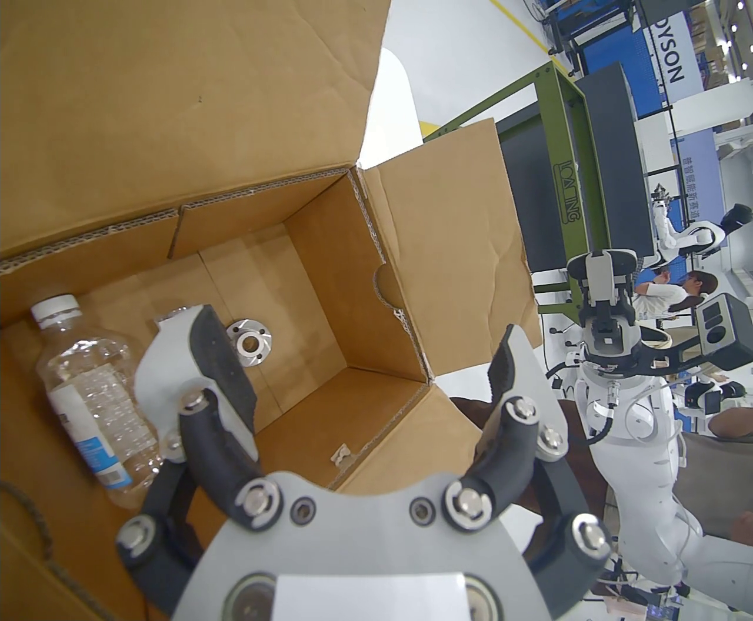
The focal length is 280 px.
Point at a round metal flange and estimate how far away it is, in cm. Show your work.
Pixel: (249, 337)
Edge pixels: (242, 320), (262, 361)
Size in pixels = √((262 − 242)² + (361 − 320)²) = 46 px
Real size ≈ 5.2 cm
Depth = focal length × real size ÷ size in pixels = 280 × 5.2 ÷ 46 = 31.7 cm
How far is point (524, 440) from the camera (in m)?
0.07
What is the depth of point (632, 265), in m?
0.27
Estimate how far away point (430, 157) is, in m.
0.25
